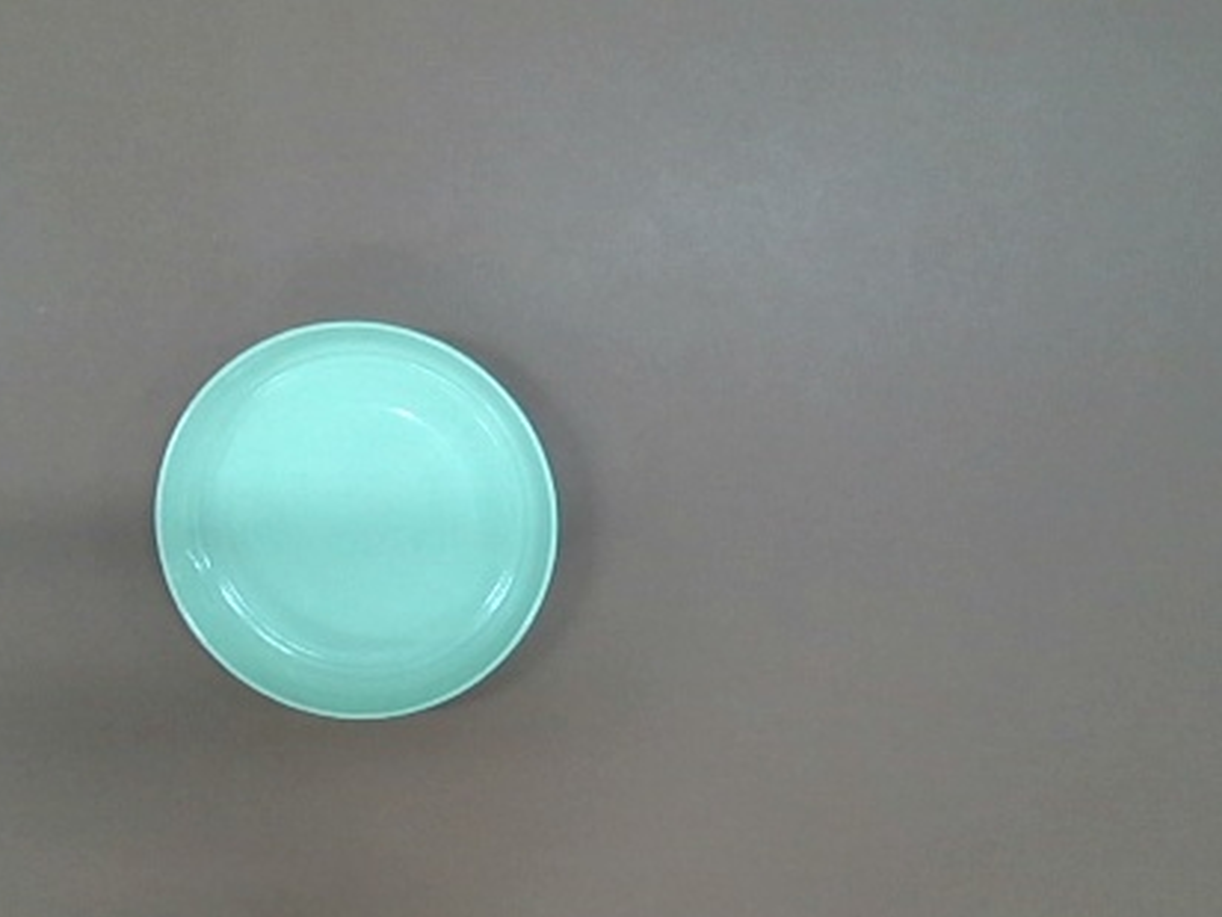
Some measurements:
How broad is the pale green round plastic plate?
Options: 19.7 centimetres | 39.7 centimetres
19.7 centimetres
